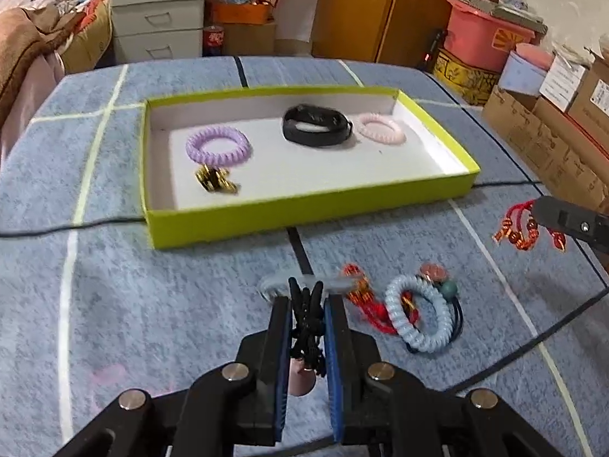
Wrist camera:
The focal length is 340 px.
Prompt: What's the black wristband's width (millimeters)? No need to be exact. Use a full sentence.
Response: The width across the black wristband works out to 69 mm.

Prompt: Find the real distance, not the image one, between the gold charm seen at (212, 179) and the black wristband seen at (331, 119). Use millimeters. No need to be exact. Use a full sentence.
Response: The gold charm seen at (212, 179) and the black wristband seen at (331, 119) sit about 144 mm from each other.

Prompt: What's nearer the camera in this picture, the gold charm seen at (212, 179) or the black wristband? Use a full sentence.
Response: Of the gold charm seen at (212, 179) and the black wristband, nearest the camera position is the gold charm.

